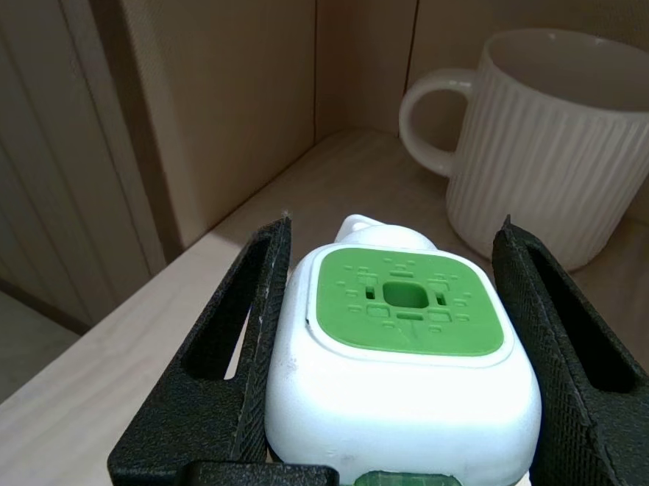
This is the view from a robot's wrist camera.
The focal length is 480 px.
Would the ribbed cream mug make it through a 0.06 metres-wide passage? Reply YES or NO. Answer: NO.
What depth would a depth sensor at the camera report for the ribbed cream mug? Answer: Close to 0.194 metres.
